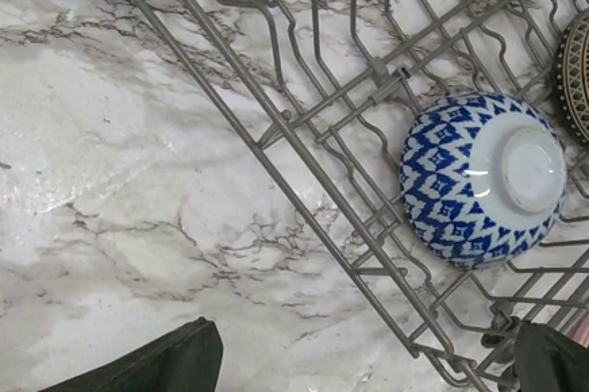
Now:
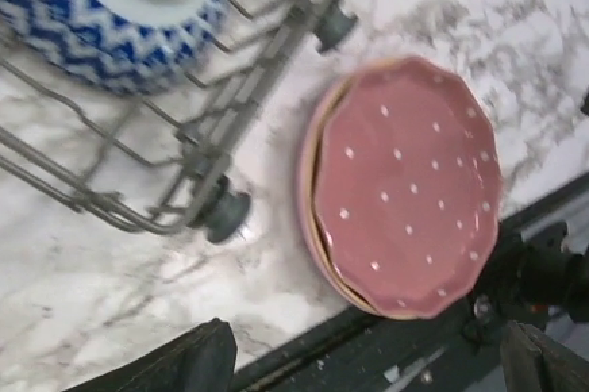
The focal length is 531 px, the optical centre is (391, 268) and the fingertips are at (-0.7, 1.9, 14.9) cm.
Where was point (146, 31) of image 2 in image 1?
[504, 231]
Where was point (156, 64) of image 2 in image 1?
[498, 253]
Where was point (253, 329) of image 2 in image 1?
out of view
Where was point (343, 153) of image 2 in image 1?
out of view
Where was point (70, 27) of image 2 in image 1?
[452, 221]
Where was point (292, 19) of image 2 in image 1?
out of view
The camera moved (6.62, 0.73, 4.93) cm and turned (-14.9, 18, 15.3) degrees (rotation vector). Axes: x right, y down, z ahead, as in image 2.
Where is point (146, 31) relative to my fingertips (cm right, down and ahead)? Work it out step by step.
Same point in image 1: (504, 231)
Lens distortion: small
Corrected for the turn = (504, 231) rotated by (14.9, -18, -15.3) degrees = (304, 81)
Shift in x = 304 − 146 = 158 px
Pixels from centre = 304 − 391 = -87 px
Depth = (focal length × move right − pixels from centre × move ahead) ÷ shift = (531 × 6.62 − (-87) × 4.93) ÷ 158 = (3515.22 − (-428.91)) ÷ 158 = 3944.13 ÷ 158 = 25.0 cm
Right of the camera ≈ -11.7 cm
Down from the camera ≈ -11.3 cm
From the fingertips = (right, down, depth) − fingertips = (-11.7, -11.3, 25.0) − (-0.7, 1.9, 14.9) = (-11.0, -13.2, 10.1) cm
Between the fingers? no
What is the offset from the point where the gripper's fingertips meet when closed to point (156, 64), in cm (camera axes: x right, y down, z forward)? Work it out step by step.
Same point in image 1: (498, 253)
Lens distortion: small
Corrected for the turn = (498, 253) rotated by (14.9, -18, -15.3) degrees = (304, 106)
Shift in x = 304 − 156 = 148 px
Pixels from centre = 304 − 391 = -87 px
Depth = (focal length × move right − pixels from centre × move ahead) ÷ shift = (531 × 6.62 − (-87) × 4.93) ÷ 148 = (3515.22 − (-428.91)) ÷ 148 = 3944.13 ÷ 148 = 26.6 cm
Right of the camera ≈ -12.0 cm
Down from the camera ≈ -10.4 cm
From the fingertips = (right, down, depth) − fingertips = (-12.0, -10.4, 26.6) − (-0.7, 1.9, 14.9) = (-11.3, -12.3, 11.7) cm
Between the fingers? no
